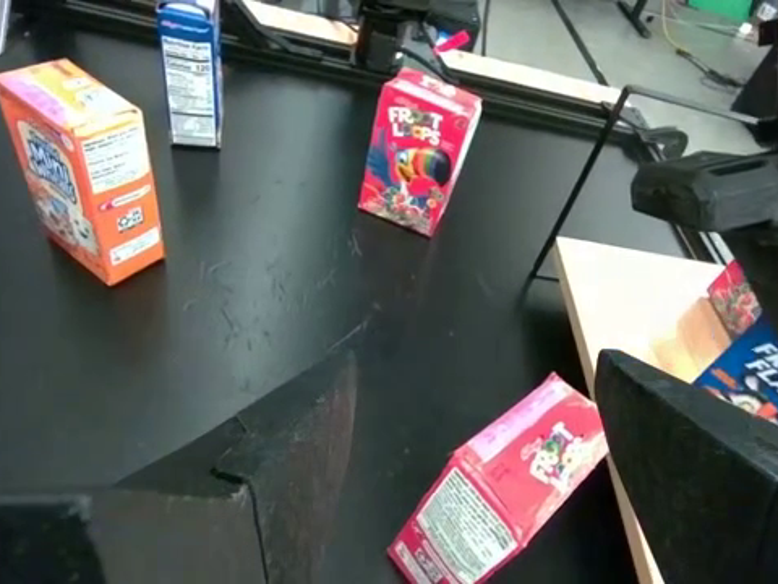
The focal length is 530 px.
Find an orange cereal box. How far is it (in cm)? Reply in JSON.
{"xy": [73, 124], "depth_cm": 27.8}
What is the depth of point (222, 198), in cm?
44.4
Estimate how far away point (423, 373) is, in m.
0.375
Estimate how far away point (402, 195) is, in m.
0.457
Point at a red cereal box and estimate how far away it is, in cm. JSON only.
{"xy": [519, 468], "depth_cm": 20.4}
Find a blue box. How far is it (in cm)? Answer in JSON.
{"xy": [188, 57], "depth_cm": 41.9}
